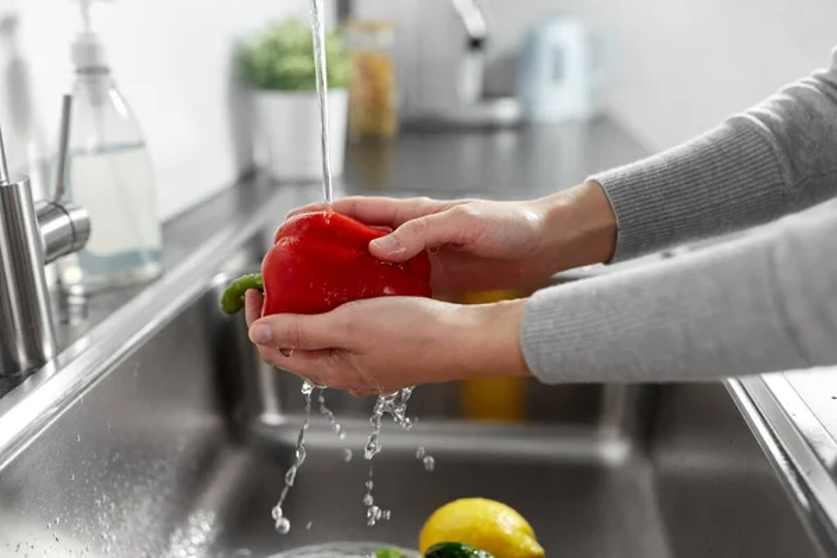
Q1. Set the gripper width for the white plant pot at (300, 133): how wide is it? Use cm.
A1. 14.0 centimetres

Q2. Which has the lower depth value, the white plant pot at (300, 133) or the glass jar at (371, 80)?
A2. The white plant pot

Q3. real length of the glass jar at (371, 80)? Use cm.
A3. 18.3 centimetres

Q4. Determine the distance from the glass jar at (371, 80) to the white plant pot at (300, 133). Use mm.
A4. 383 millimetres

